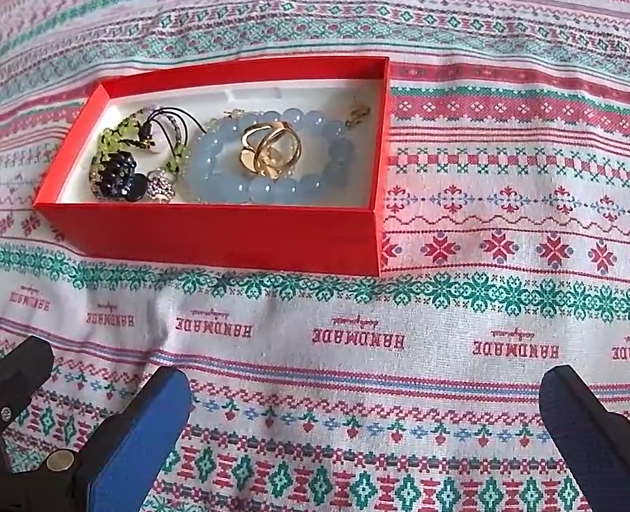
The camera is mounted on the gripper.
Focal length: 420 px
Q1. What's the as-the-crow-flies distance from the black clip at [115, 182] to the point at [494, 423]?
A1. 8.1in

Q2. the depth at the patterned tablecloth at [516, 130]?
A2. 8.6in

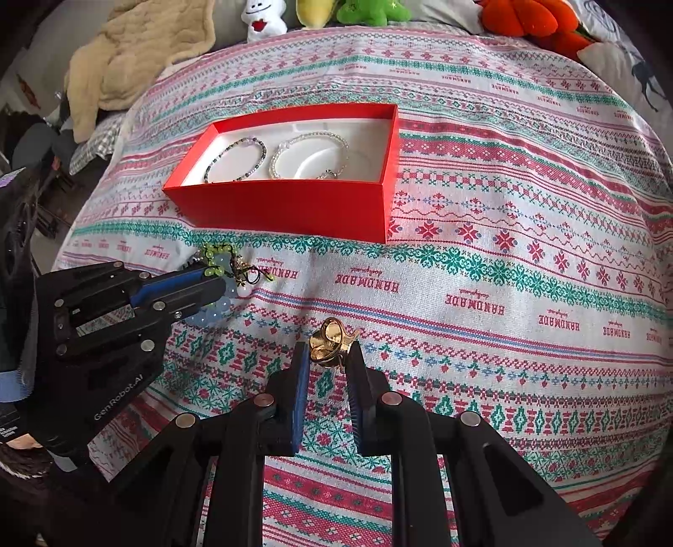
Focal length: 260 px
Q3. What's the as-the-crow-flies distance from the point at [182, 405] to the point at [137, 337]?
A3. 3.0in

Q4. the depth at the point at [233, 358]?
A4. 6.4in

